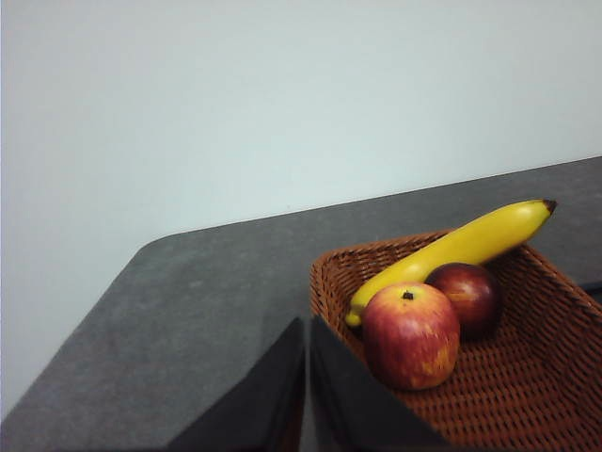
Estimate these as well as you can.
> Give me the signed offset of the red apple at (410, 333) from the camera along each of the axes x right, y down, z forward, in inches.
2.7, 2.8, 11.3
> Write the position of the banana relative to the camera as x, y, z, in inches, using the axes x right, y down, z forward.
6.4, 0.2, 14.4
